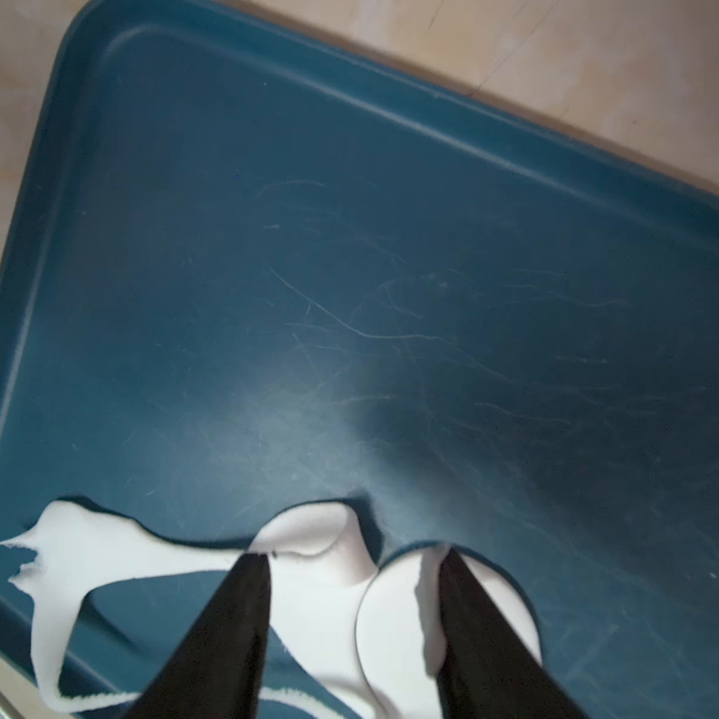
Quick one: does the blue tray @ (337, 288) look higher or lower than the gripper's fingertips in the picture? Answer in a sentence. The blue tray @ (337, 288) is higher in the picture.
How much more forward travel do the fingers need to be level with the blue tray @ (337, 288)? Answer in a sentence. Ignoring sideways offset, the blue tray @ (337, 288) is ahead of the fingertips along the approach axis by 0.075 m.
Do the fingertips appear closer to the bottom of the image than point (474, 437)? Yes.
